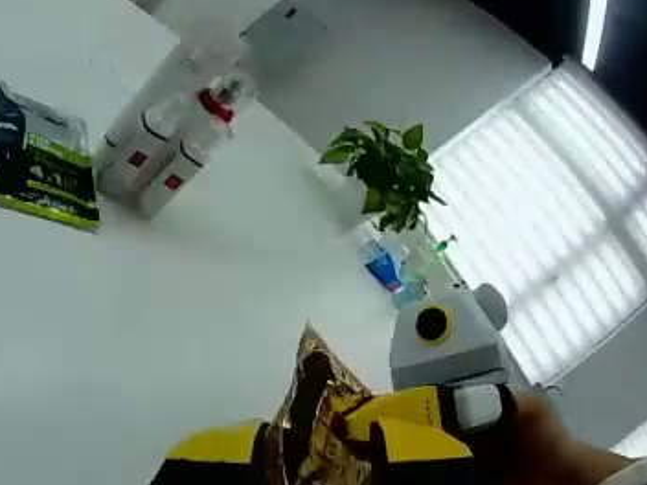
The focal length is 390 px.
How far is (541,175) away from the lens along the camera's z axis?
2258 millimetres

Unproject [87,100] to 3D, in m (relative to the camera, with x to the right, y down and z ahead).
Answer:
(-0.285, -0.174, 0.385)

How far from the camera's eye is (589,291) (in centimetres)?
200.8

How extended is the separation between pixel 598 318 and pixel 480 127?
151.0cm

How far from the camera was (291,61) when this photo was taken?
3.098 meters

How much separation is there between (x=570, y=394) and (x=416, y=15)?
3036 mm

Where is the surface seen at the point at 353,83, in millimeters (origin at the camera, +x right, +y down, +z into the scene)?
(240, -1238, 2849)

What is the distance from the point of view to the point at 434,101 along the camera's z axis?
2.603 metres

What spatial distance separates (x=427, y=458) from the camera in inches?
3.08

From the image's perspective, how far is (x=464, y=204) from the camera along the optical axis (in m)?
2.442

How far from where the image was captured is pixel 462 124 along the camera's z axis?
2504mm

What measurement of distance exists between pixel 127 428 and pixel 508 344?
2397mm

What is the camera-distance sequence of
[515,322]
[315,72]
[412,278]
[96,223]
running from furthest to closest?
[315,72], [515,322], [412,278], [96,223]

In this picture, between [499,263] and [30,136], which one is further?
[499,263]

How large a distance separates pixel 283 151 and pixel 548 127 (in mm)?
2087

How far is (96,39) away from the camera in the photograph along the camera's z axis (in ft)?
1.662

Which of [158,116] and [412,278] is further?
[412,278]
